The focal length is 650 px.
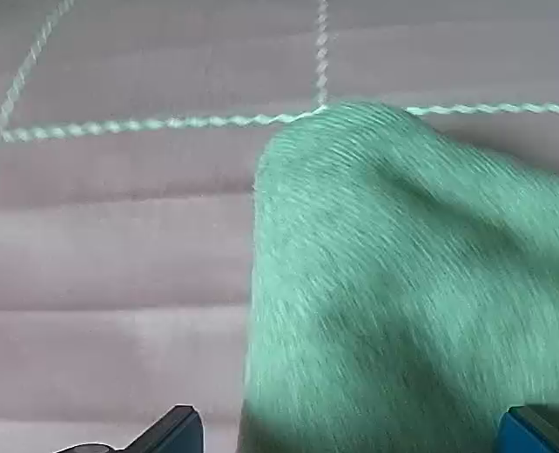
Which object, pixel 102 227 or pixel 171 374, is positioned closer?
pixel 171 374

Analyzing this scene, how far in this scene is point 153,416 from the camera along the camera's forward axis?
175 millimetres

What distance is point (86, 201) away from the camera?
238 millimetres

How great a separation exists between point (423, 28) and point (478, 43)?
29 mm

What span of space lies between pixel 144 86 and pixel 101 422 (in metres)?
0.162

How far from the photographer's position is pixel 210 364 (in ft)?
0.600

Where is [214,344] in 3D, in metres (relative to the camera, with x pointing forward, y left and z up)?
(0.188, 0.020, -0.035)

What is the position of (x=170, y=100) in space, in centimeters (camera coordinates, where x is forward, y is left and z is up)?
(27.3, 4.8, 5.5)

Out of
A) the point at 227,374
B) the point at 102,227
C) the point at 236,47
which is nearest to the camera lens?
the point at 227,374

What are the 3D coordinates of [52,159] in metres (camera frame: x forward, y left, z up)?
(0.260, 0.097, 0.029)

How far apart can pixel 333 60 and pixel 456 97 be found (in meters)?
0.060

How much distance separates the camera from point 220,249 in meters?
0.212

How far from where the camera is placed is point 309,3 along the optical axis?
0.318 meters

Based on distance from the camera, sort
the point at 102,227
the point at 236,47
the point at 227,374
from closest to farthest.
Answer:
the point at 227,374, the point at 102,227, the point at 236,47

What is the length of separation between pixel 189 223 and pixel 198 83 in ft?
0.275

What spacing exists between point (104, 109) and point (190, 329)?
129 mm

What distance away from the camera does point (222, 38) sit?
0.994 feet

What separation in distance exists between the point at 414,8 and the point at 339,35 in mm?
46

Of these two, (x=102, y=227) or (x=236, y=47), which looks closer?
(x=102, y=227)

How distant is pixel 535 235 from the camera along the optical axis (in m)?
0.172

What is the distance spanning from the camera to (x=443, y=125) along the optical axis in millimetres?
238

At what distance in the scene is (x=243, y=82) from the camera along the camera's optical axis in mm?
275
